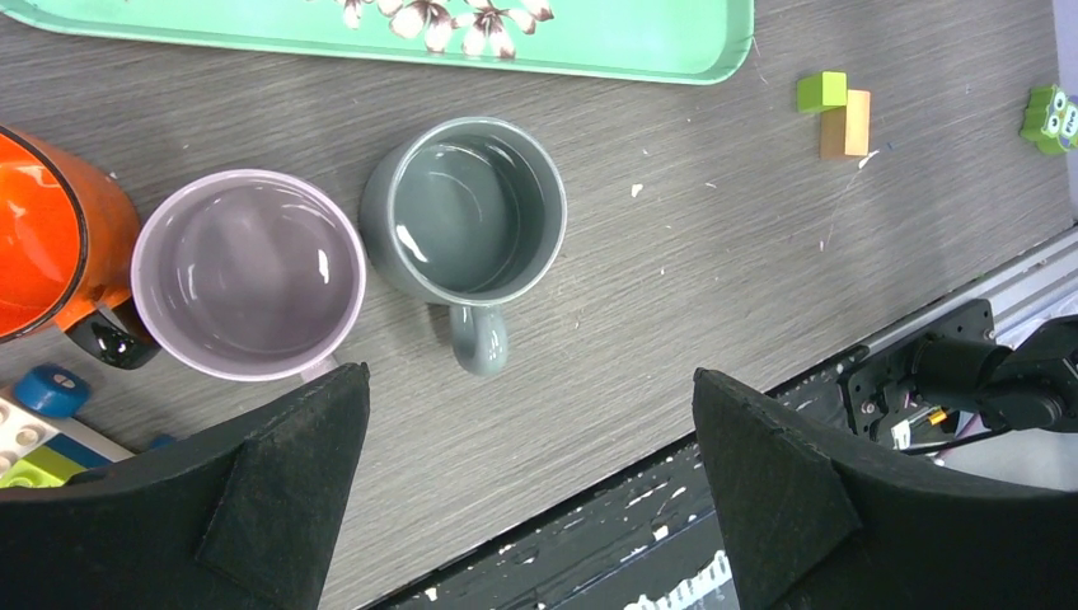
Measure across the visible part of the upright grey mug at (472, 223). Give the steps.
Physical size ~ 9.1 cm
Edges: (401, 145), (530, 287)
Size in pixels = sqrt((530 - 401)**2 + (287 - 145)**2) = 192 px
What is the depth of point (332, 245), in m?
0.320
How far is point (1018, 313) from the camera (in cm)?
56.8
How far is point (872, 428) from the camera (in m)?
0.489
